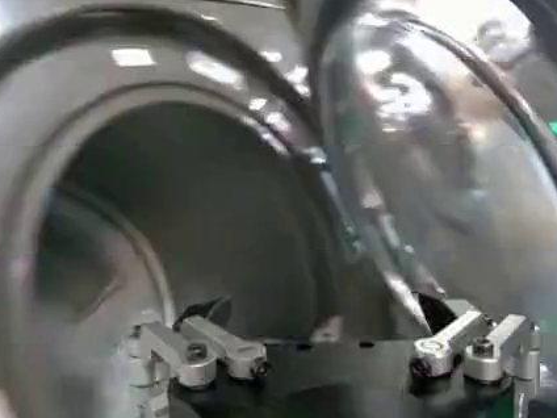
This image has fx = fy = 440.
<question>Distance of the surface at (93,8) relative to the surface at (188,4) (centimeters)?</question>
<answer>~11.7 centimeters</answer>
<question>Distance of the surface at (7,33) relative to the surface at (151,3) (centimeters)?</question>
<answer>~15.2 centimeters</answer>
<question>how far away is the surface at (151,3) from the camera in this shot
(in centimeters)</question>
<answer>~44.4 centimeters</answer>
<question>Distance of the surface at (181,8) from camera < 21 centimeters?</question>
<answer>no</answer>
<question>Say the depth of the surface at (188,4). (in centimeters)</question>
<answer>~48.1 centimeters</answer>
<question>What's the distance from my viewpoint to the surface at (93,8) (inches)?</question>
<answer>~15.6 inches</answer>
